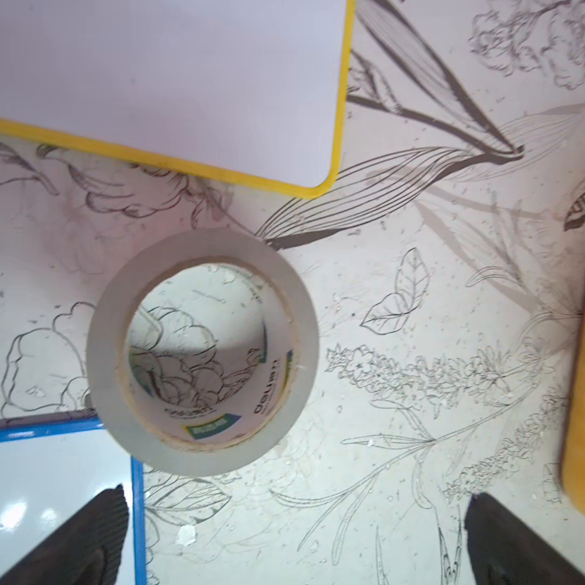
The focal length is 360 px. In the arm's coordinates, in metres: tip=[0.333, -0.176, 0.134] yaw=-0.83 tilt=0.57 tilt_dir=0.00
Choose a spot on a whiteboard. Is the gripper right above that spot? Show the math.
Whiteboard: at (207, 82)
Where the gripper would land: (215, 390)
Gap right in the picture ≈ -0.003 m
Gap up in the picture ≈ 0.160 m
Picture right, in the arm's axes = (cos(yaw), sin(yaw)) = (cos(-0.83), sin(-0.83)) = (0.675, -0.738)
Picture up, in the arm's axes = (-sin(yaw), cos(yaw)) = (0.738, 0.675)
Move = gap right × picture right + gap up × picture up = -0.003 × (0.675, -0.738) + 0.160 × (0.738, 0.675) = (0.116, 0.110) m
Goal = tip + move = (0.333, -0.176) + (0.116, 0.110) = (0.449, -0.066) m
Distance to move = √(0.116² + 0.110²) = 0.160 m
Lined up (within 0.02 m)? 0.160 ≥ 0.02, so no
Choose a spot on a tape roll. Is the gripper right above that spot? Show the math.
Tape roll: at (207, 439)
Where the gripper would land: (215, 390)
Gap right in the picture ≈ -0.011 m
Gap up in the picture ≈ -0.010 m
Picture right, in the arm's axes = (cos(yaw), sin(yaw)) = (cos(-0.83), sin(-0.83)) = (0.675, -0.738)
Picture up, in the arm's axes = (-sin(yaw), cos(yaw)) = (0.738, 0.675)
Move = gap right × picture right + gap up × picture up = -0.011 × (0.675, -0.738) + (-0.010) × (0.738, 0.675) = (-0.015, 0.001) m
Goal = tip + move = (0.333, -0.176) + (-0.015, 0.001) = (0.318, -0.175) m
Distance to move = √((-0.015)² + 0.001²) = 0.015 m
Lined up (within 0.02 m)? 0.015 < 0.02, so yes
